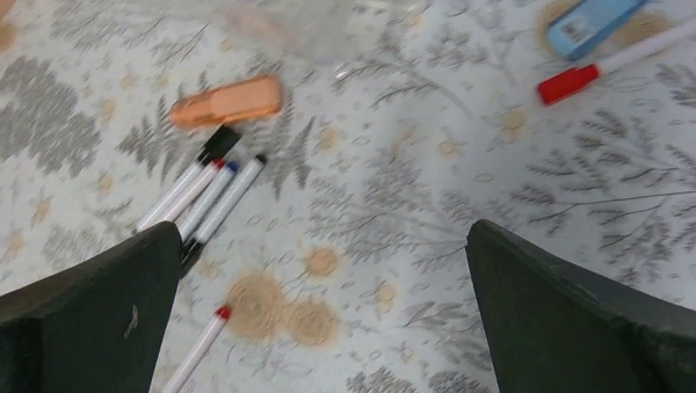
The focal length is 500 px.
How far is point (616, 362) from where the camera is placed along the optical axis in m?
0.076

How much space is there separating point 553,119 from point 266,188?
7.36 inches

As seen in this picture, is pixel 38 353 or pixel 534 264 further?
pixel 534 264

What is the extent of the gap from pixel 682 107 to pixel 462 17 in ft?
0.446

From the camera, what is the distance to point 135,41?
38.2 cm

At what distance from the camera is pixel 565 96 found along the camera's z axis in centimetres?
29.4

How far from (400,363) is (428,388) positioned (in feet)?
0.069

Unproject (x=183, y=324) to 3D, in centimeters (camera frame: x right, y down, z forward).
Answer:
(-11.4, 8.8, 34.5)

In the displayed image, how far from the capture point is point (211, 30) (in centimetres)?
36.6

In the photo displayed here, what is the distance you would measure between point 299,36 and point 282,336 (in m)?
0.204

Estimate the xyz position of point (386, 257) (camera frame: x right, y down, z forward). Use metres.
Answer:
(0.024, 0.038, 0.317)

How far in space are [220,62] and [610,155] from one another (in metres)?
0.264

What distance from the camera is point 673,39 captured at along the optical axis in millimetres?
283

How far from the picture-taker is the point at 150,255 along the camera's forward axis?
0.122 meters

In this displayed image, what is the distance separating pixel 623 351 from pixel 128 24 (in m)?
0.411

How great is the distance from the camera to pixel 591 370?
8.4 cm

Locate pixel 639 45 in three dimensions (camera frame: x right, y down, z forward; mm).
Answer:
(164, -85, 284)

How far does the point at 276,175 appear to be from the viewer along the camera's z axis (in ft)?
1.117

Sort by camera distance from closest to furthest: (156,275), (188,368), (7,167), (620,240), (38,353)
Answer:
(38,353) < (156,275) < (620,240) < (188,368) < (7,167)

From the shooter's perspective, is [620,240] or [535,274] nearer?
[535,274]

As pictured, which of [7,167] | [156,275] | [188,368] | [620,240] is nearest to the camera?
[156,275]

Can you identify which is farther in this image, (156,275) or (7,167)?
(7,167)

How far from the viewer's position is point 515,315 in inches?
4.54
